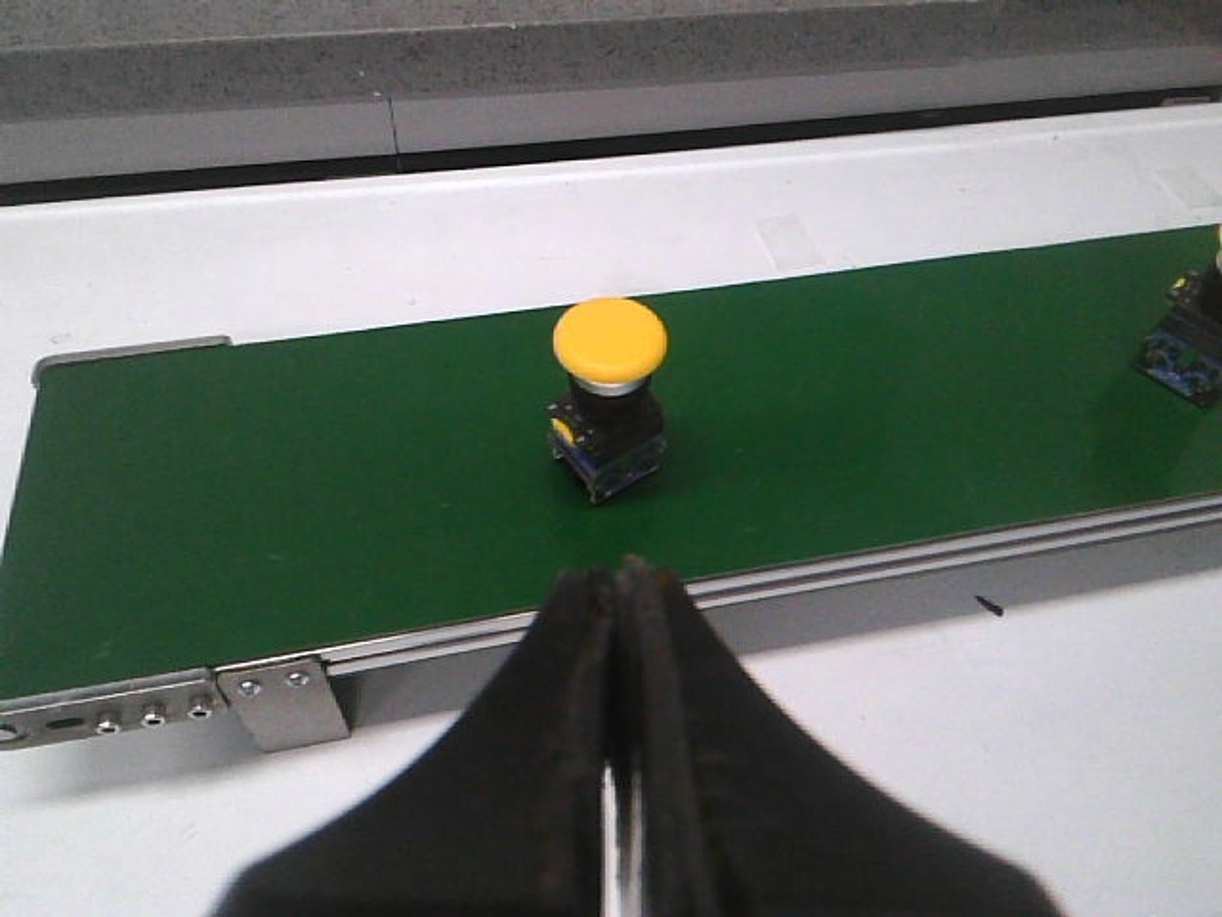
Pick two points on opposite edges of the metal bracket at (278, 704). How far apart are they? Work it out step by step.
True size ≈ 3.4 cm
Edge pixels: (237, 713), (333, 694)
Size in the image = √((333 - 237)² + (713 - 694)²) = 98 px
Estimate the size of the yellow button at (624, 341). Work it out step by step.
True size ≈ 3.7 cm
Edge pixels: (554, 341), (665, 341)
Size in the image = 665 - 554 = 111 px
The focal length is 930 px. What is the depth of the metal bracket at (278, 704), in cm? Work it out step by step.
Distance from the camera = focal length · true size / size in the image = 930 · 3.4 / 98 = 32.3 cm
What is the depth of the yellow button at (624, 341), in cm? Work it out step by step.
Distance from the camera = focal length · true size / size in the image = 930 · 3.7 / 111 = 31.0 cm
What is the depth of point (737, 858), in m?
0.061
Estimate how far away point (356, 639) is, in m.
0.320
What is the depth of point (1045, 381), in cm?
40.7
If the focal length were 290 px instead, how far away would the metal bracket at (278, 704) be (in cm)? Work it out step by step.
Distance from the camera = focal length · true size / size in the image = 290 · 3.4 / 98 = 10.1 cm
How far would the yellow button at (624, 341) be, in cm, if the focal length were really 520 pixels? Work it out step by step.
Distance from the camera = focal length · true size / size in the image = 520 · 3.7 / 111 = 17.3 cm
